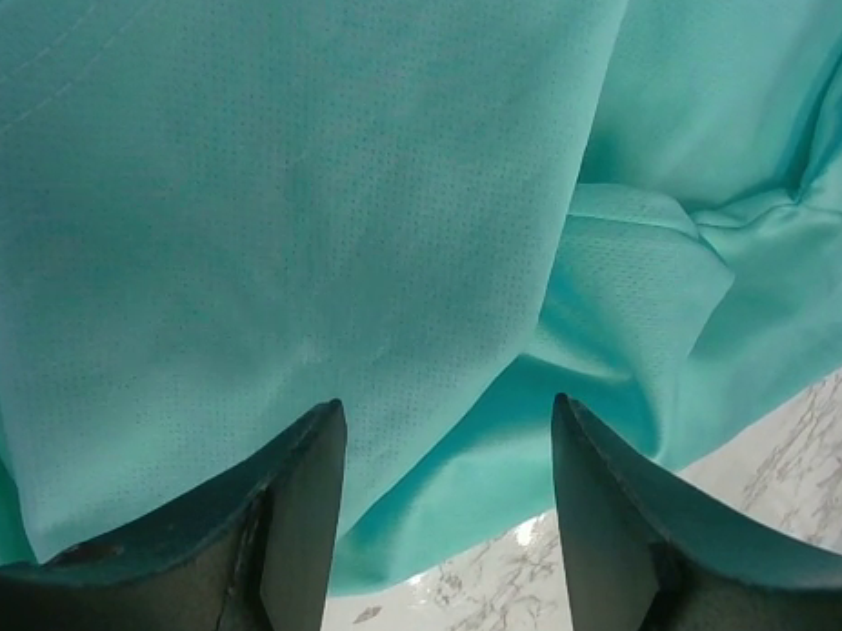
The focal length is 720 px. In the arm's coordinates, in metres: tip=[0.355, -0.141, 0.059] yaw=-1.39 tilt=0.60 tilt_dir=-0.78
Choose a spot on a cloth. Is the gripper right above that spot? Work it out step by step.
Cloth: at (226, 159)
Spot straight below the gripper: (408, 375)
Gap right in the picture ≈ -0.028 m
Gap up in the picture ≈ 0.051 m
Picture right, in the arm's axes = (cos(yaw), sin(yaw)) = (cos(-1.39), sin(-1.39)) = (0.180, -0.984)
Picture up, in the arm's axes = (-sin(yaw), cos(yaw)) = (0.984, 0.180)
Move = gap right × picture right + gap up × picture up = -0.028 × (0.180, -0.984) + 0.051 × (0.984, 0.180) = (0.045, 0.037) m
New position = tip + move = (0.355, -0.141) + (0.045, 0.037) = (0.400, -0.104) m
Length of the move = √(0.045² + 0.037²) = 0.058 m
Lined up (within 0.02 m)? 0.058 ≥ 0.02, so no
